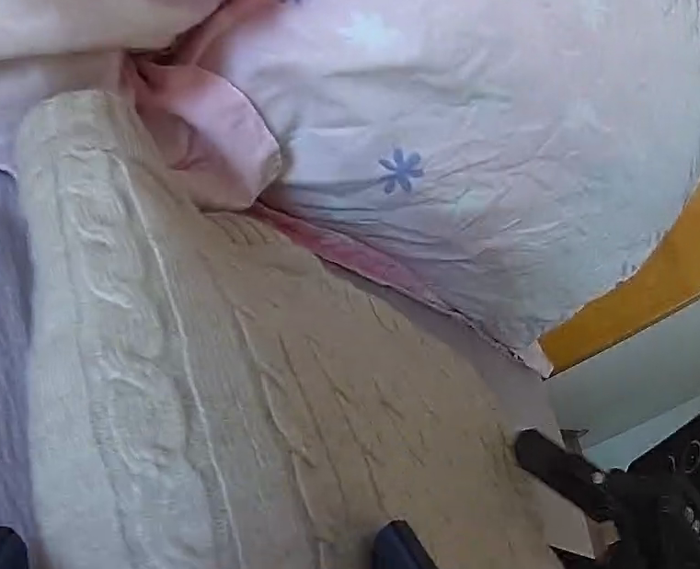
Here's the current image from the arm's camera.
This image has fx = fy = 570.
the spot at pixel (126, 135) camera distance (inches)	5.7
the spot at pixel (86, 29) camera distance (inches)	5.5
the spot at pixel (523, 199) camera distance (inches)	11.5
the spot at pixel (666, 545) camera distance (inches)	7.3
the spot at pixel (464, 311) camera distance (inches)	16.5
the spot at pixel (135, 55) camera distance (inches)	7.3
